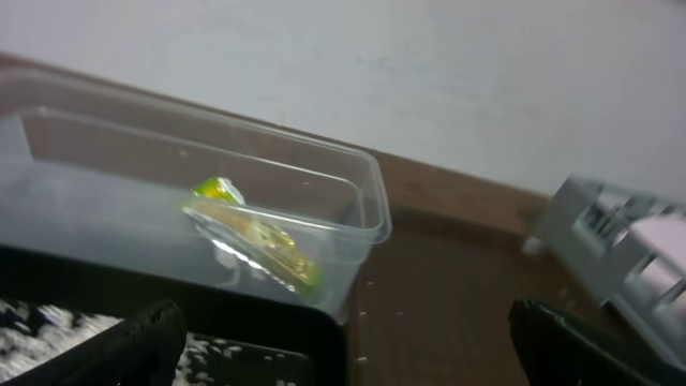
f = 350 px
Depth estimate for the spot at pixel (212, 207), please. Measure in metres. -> 0.219
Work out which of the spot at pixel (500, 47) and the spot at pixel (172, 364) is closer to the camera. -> spot at pixel (172, 364)
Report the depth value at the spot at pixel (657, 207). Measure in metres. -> 0.532
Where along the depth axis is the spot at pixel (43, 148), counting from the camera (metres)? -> 0.320
